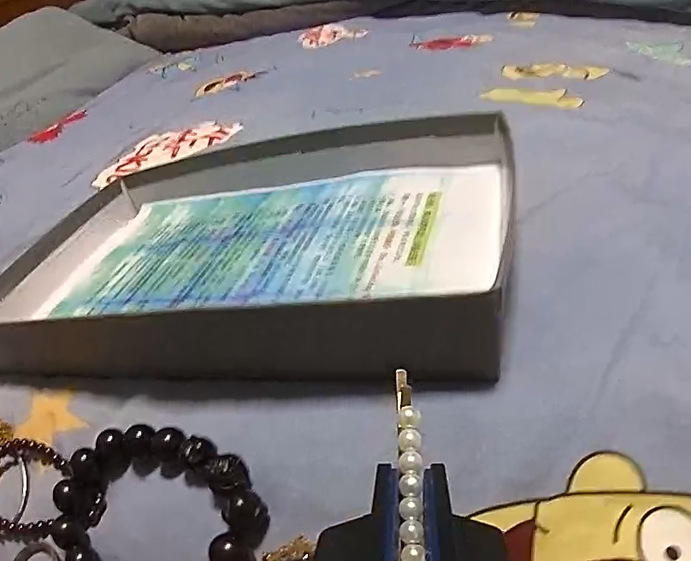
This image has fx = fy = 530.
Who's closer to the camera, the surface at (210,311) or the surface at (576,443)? The surface at (576,443).
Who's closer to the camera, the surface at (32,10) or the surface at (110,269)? The surface at (110,269).
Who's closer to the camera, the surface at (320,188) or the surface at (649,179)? The surface at (649,179).
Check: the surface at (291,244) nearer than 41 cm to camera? Yes.
